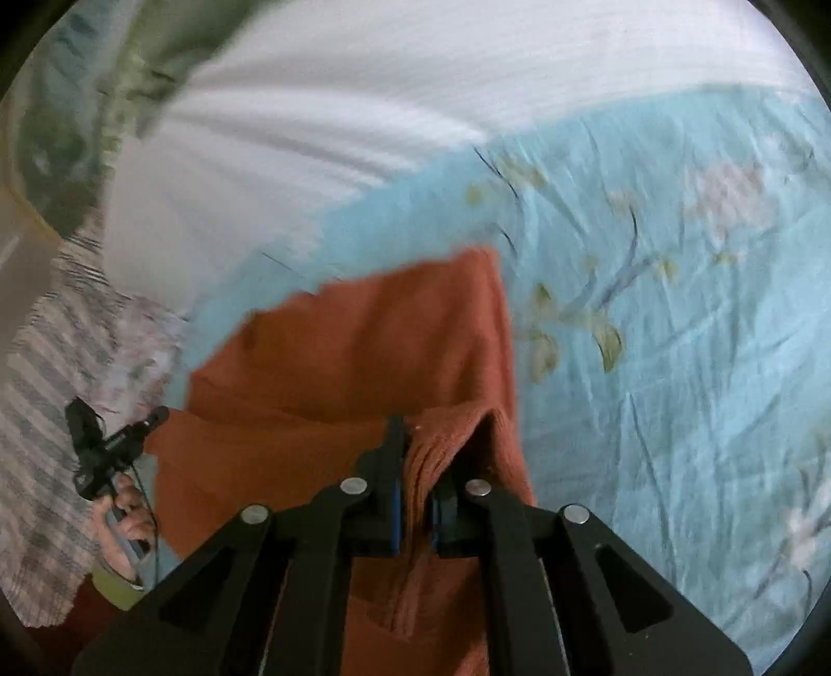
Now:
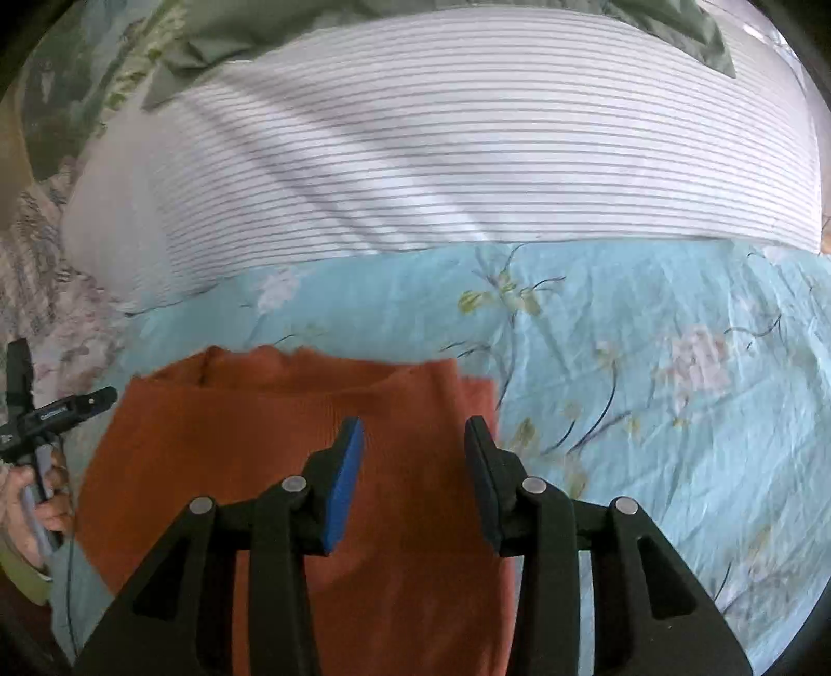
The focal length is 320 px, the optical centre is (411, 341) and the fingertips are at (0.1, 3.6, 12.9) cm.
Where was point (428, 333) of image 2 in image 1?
[440, 231]
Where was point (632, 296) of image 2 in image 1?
[642, 147]
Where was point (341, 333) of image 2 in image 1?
[360, 261]
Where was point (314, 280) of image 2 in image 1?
[332, 224]
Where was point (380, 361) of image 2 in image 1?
[398, 274]
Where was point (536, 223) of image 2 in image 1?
[527, 105]
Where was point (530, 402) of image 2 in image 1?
[542, 265]
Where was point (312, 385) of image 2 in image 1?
[341, 313]
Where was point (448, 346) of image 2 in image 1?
[458, 240]
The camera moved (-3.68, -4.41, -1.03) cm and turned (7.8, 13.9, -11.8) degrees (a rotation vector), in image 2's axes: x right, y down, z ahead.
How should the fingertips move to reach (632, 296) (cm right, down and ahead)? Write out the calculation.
Same point in image 1: (642, 147)
Lens distortion: too large to triangulate
Depth by eye ≈ 20.8 cm
Right of the camera ≈ 17.5 cm
Down from the camera ≈ -3.6 cm
From the fingertips = (right, down, depth) - fingertips = (17.5, -3.6, 20.8) - (0.1, 3.6, 12.9) = (17.4, -7.2, 7.9) cm
Would closing now pinch that exact spot? no
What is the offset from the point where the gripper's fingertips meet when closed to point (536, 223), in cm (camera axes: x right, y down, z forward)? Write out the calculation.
Same point in image 1: (527, 105)
Lens distortion: too large to triangulate
Depth by eye ≈ 28.8 cm
Right of the camera ≈ 12.5 cm
Down from the camera ≈ -11.9 cm
From the fingertips = (right, down, depth) - fingertips = (12.5, -11.9, 28.8) - (0.1, 3.6, 12.9) = (12.4, -15.5, 15.9) cm
Would closing now pinch that exact spot? no
